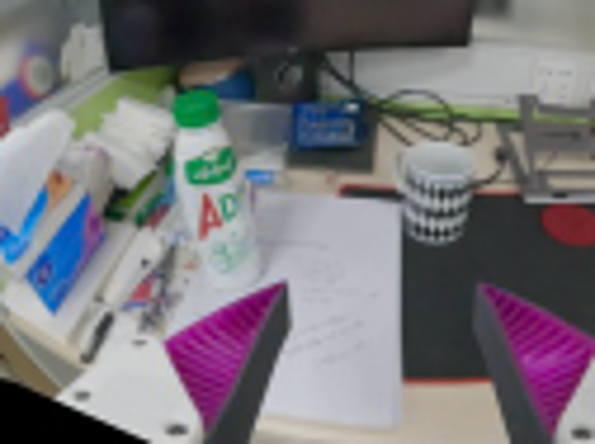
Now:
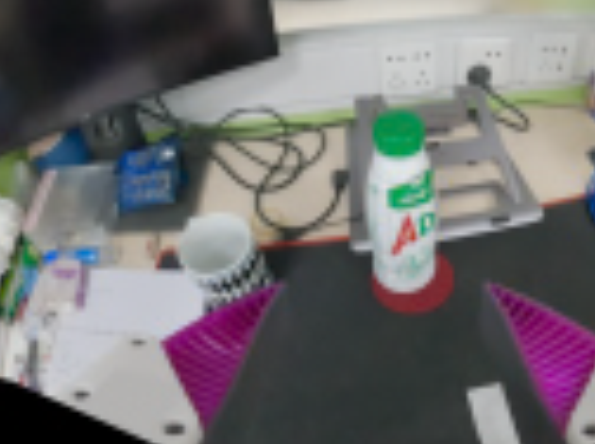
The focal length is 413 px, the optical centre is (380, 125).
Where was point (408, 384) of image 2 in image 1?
[585, 292]
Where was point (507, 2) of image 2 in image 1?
out of view
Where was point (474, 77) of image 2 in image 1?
out of view
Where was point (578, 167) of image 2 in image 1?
out of view
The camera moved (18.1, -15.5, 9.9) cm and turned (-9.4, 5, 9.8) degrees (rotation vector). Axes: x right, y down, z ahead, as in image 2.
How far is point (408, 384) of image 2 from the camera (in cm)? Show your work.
In image 1: (585, 292)
Lens distortion: too large to triangulate
Depth ≈ 31.6 cm
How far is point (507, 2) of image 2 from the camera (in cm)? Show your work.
In image 1: out of view, so can't triangulate
Depth ≈ 57.0 cm
